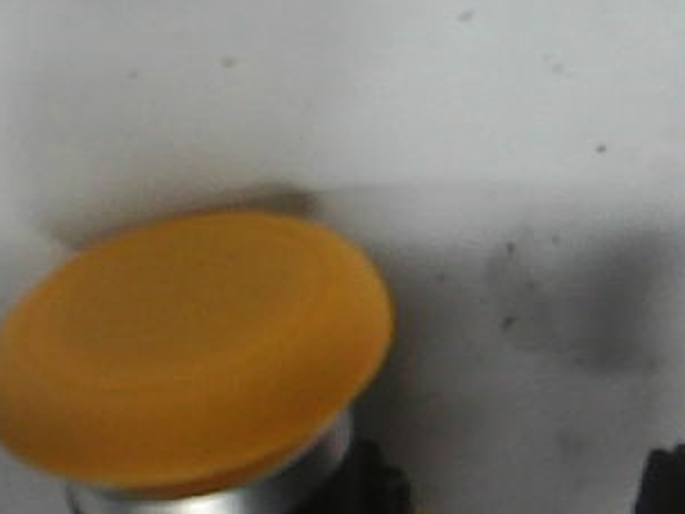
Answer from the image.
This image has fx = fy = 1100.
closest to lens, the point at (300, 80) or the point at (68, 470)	The point at (68, 470).
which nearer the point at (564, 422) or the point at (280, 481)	The point at (280, 481).
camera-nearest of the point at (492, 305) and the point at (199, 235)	The point at (199, 235).
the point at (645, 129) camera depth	12.3 centimeters.
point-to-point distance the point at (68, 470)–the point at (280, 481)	1.8 centimeters.
